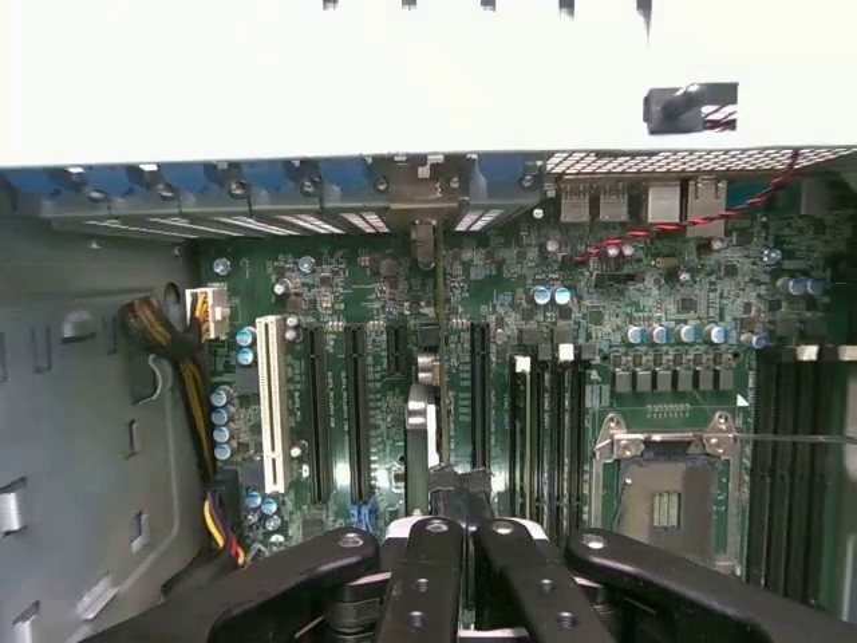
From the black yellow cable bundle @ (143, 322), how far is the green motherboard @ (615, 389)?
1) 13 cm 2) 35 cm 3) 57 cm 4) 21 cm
4
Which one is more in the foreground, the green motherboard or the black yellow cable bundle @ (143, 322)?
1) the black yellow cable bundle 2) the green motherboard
1
